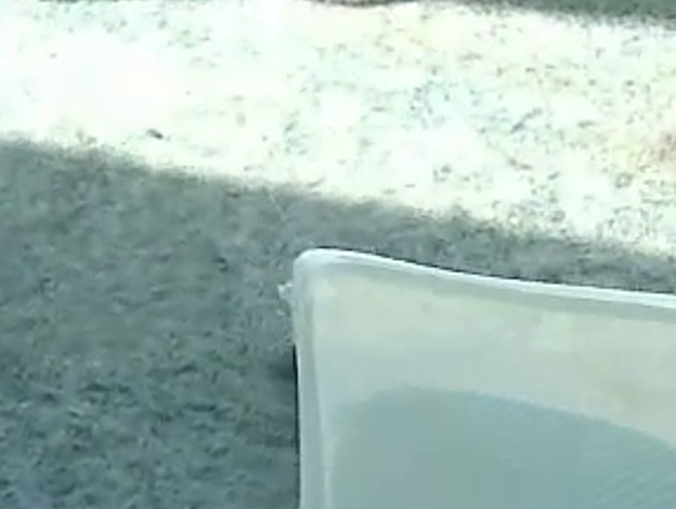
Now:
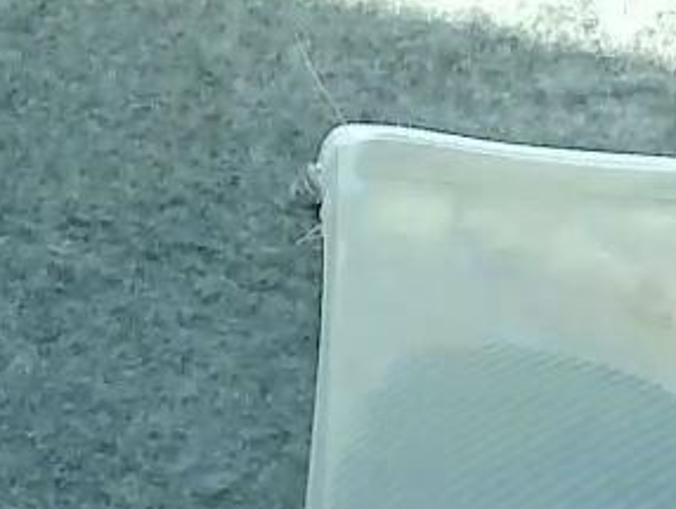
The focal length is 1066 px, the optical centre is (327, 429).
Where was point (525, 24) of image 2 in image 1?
[500, 218]
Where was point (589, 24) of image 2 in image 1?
[556, 217]
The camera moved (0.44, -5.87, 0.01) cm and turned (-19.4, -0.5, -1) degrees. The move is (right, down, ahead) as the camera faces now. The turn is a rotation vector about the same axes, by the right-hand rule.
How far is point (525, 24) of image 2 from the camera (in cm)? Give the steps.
Same point in image 1: (500, 218)
Lens distortion: small
Corrected for the turn = (500, 218) rotated by (19.4, 0.5, 1) degrees = (542, -198)
Disparity in y = -198 - 24 = -222 px
Pixels from centre = -198 - 429 = -627 px
Depth = (focal length * move down - pixels from centre * move ahead) / disparity = (1066 * (-5.87) - (-627) * 0.01) / (-222) = (-6257.42 - (-6.27)) / (-222) = -6251.15 / (-222) = 28.2 cm
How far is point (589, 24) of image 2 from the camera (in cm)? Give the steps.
Same point in image 1: (556, 217)
Lens distortion: small
Corrected for the turn = (556, 217) rotated by (19.4, 0.5, 1) degrees = (606, -199)
Disparity in y = -199 - 24 = -223 px
Pixels from centre = -199 - 429 = -628 px
Depth = (focal length * move down - pixels from centre * move ahead) / disparity = (1066 * (-5.87) - (-628) * 0.01) / (-223) = (-6257.42 - (-6.28)) / (-223) = -6251.14 / (-223) = 28.0 cm
